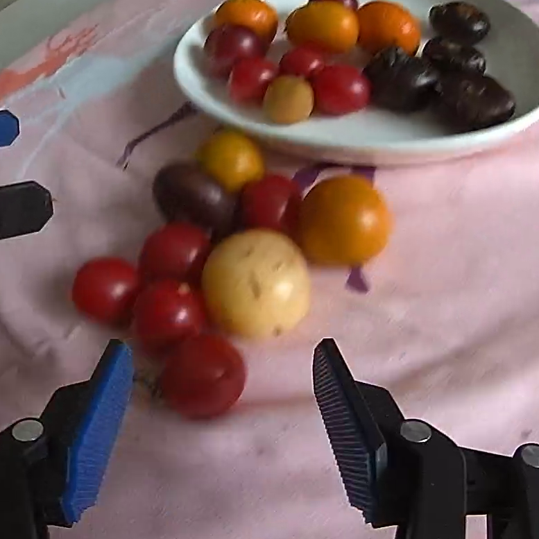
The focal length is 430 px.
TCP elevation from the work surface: 2.9 cm
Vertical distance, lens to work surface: 14.9 cm
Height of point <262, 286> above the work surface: 2.6 cm
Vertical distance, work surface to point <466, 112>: 3.0 cm
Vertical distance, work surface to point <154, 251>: 2.0 cm
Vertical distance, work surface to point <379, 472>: 6.2 cm
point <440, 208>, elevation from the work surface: 0.0 cm
